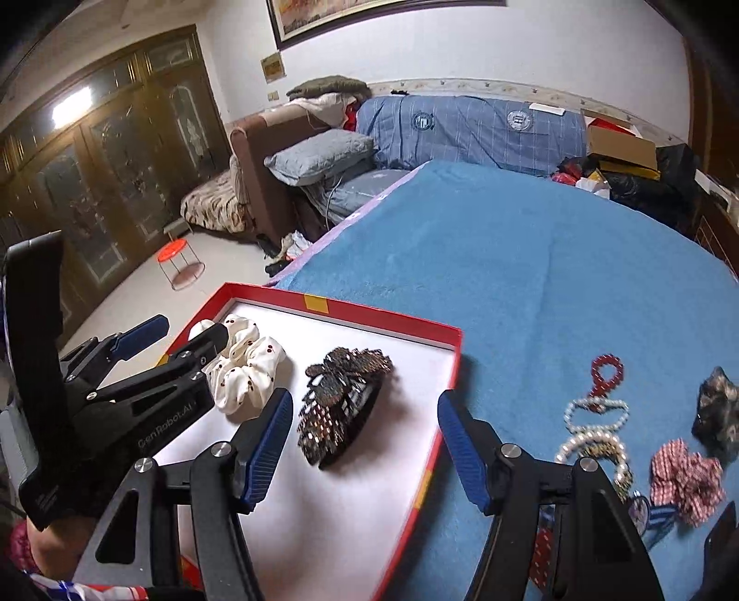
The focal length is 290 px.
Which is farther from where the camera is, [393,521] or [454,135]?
[454,135]

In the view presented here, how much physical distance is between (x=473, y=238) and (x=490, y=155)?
125.5 centimetres

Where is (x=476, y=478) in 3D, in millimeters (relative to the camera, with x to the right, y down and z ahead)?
(31, 43, 64)

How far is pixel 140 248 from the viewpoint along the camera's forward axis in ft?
8.023

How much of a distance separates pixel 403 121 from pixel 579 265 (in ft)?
5.195

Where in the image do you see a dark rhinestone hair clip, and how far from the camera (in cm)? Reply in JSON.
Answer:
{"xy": [342, 402], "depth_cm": 16.7}

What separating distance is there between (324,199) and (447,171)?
105.3 cm

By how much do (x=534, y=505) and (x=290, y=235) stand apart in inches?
75.02

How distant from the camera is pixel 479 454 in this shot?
0.068 metres

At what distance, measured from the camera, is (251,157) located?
4.330ft

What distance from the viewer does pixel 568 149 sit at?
0.929 metres

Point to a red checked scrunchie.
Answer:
(687,479)

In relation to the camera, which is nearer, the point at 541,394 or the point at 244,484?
the point at 244,484

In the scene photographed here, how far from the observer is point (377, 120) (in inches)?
58.53

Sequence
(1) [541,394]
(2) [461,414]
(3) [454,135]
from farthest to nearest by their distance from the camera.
(3) [454,135] > (1) [541,394] > (2) [461,414]

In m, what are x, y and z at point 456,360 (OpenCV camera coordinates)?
(0.069, 0.030, 0.202)

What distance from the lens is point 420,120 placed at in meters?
1.338

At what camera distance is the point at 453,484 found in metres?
0.162

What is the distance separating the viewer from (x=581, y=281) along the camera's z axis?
0.262 metres
